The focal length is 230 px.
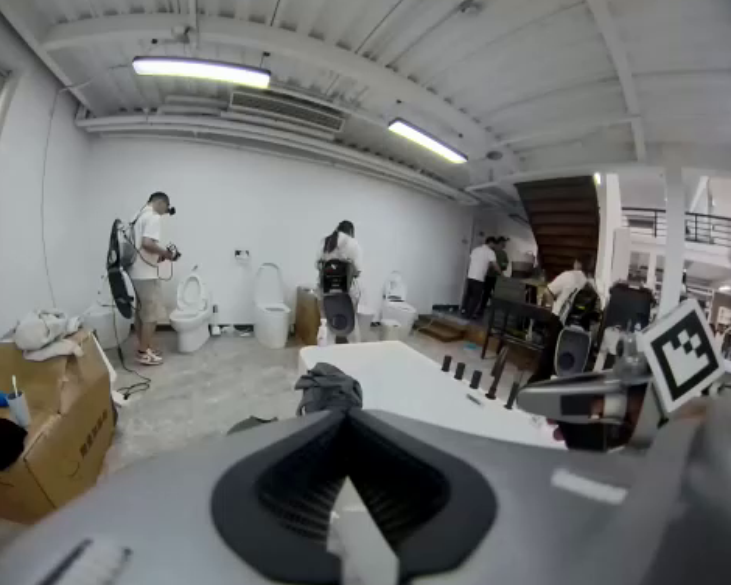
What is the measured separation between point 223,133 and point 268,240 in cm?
144.2

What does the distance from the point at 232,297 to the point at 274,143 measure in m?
2.117

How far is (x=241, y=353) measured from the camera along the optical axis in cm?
221.6

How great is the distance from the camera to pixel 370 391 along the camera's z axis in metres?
1.442

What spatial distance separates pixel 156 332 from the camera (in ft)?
7.233

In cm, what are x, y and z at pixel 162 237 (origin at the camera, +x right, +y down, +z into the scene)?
(-241.5, -69.3, 218.5)

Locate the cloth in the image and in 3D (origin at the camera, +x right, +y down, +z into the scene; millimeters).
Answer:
[328,389], at (-130, 360, 817)

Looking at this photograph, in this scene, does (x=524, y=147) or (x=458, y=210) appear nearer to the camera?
(x=524, y=147)

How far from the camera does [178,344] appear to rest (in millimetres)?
1944

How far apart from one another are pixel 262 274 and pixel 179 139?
2.046 metres

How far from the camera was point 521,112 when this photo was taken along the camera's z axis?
192.7cm

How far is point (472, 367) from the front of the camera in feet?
8.880

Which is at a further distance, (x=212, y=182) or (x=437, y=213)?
(x=437, y=213)

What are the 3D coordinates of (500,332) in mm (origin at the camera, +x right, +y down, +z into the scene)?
(1886, 541, 3076)

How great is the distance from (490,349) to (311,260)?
292.5 cm

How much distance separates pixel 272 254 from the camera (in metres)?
2.930

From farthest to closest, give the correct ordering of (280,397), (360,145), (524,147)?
(360,145), (524,147), (280,397)

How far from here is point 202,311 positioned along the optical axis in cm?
221.7
